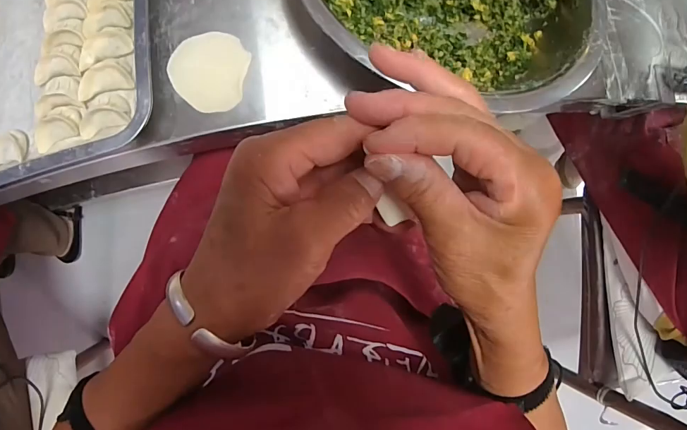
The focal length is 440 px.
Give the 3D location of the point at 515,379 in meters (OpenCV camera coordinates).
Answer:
(0.105, 0.097, 0.235)

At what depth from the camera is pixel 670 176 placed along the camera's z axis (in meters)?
0.447

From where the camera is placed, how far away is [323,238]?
0.185 meters

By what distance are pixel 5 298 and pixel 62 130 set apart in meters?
0.898

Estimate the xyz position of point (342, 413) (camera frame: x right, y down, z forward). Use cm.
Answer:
(-0.1, 9.9, 20.3)

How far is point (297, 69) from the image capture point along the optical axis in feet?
1.274

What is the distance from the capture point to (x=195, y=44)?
1.162ft

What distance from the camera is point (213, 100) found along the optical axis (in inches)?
13.97

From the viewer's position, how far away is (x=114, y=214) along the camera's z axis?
0.928m

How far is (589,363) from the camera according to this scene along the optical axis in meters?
0.624

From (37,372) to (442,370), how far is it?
58.3cm

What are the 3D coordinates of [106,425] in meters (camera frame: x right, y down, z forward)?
(-0.132, 0.112, 0.194)

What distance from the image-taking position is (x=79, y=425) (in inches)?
8.00

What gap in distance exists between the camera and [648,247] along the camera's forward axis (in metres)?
0.482

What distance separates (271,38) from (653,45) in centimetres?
46.0
